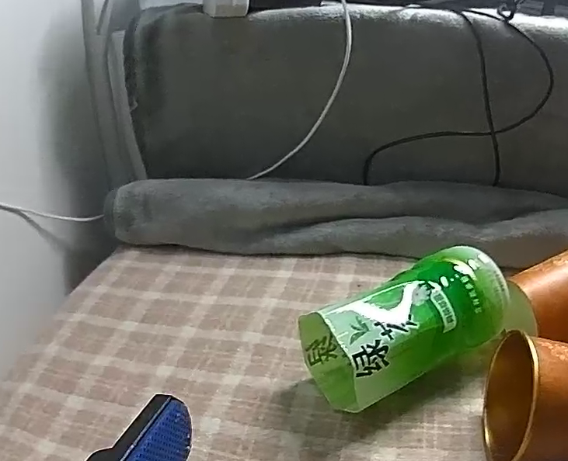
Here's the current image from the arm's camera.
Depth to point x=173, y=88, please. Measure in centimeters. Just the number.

41.8

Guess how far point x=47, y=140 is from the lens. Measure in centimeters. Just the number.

39.8

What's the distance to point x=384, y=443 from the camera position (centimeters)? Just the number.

22.8

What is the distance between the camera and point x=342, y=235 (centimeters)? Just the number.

37.8

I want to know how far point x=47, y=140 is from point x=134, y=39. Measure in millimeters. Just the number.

120

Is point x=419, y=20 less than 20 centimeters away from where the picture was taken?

no

